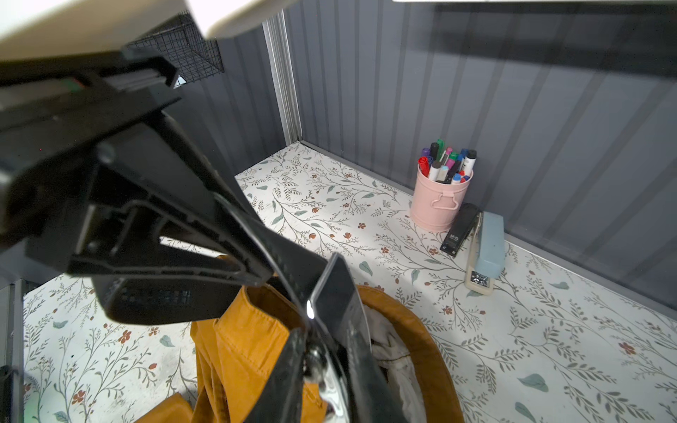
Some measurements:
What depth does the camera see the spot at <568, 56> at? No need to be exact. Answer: 31 cm
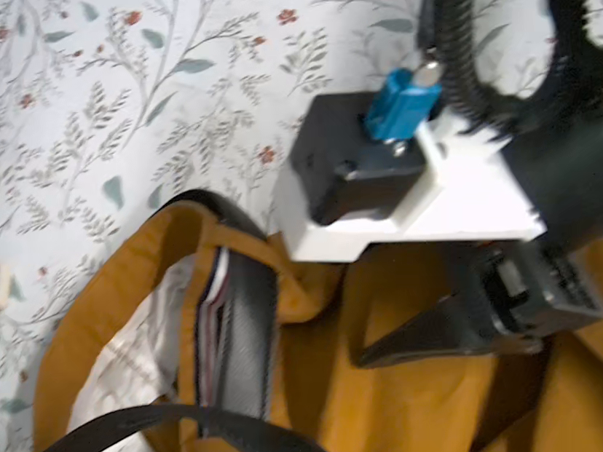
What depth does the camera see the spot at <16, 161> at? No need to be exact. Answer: 43 cm
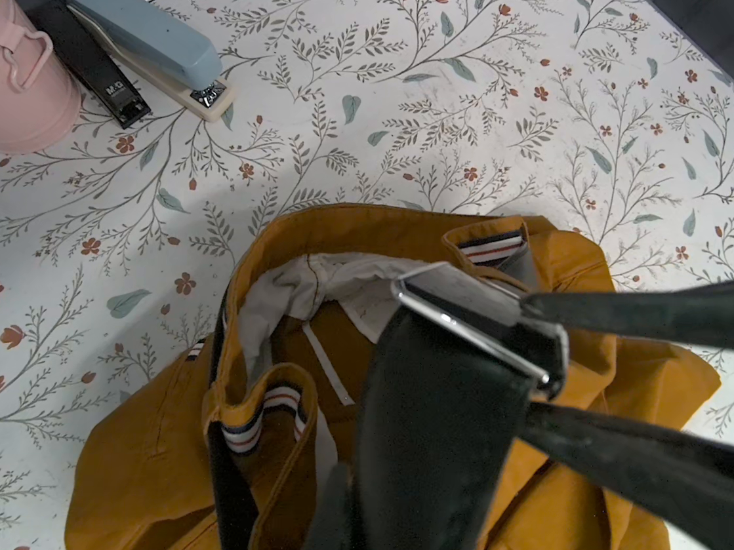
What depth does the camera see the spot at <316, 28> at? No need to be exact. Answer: 44 cm
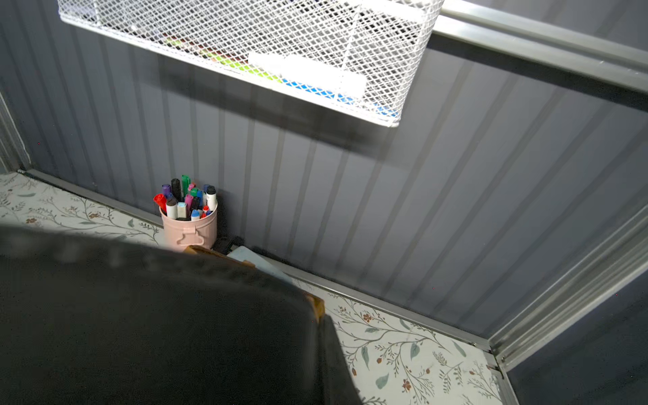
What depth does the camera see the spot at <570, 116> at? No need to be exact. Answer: 29 cm
